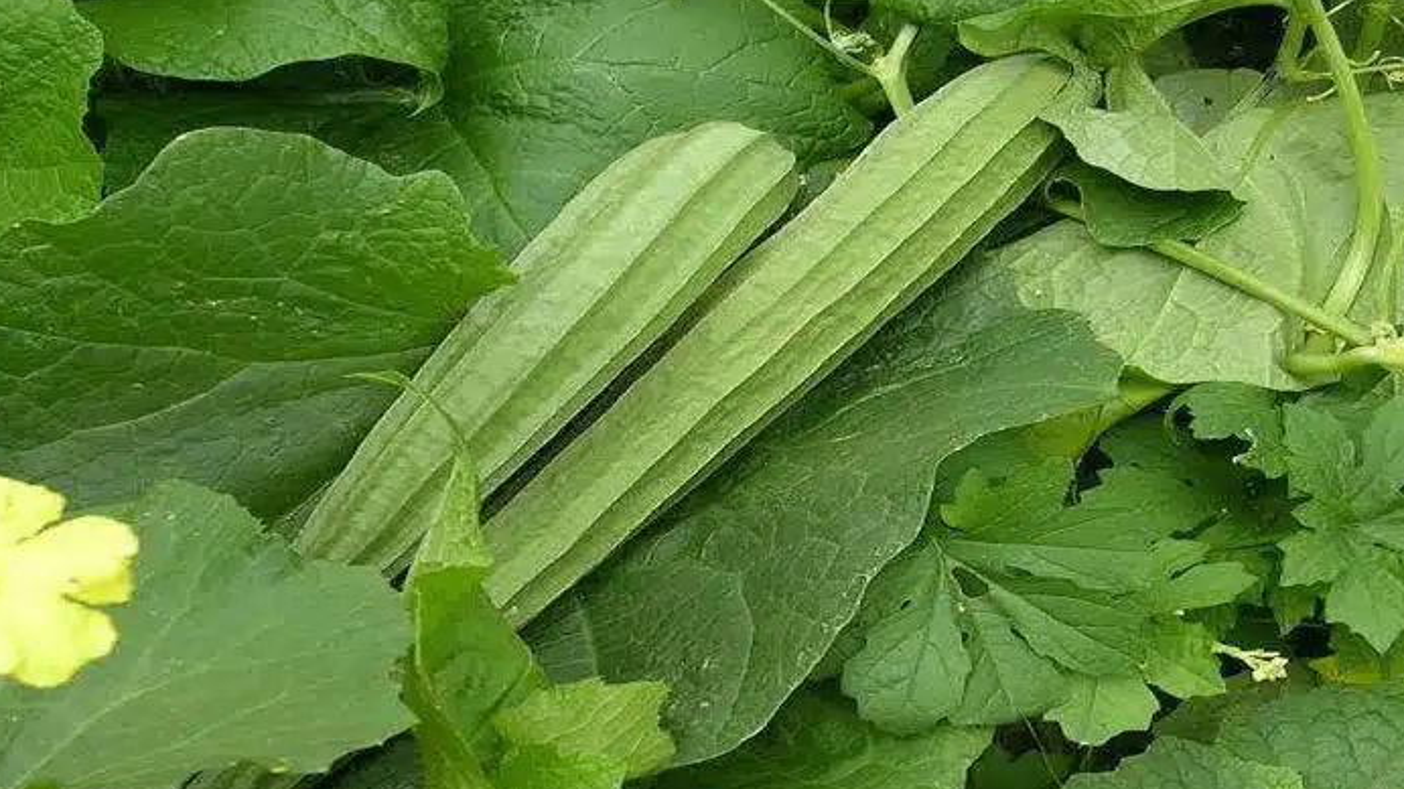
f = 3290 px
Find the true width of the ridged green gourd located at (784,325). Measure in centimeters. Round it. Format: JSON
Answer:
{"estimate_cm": 4}
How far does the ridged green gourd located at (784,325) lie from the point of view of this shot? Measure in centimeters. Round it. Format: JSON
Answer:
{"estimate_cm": 103}
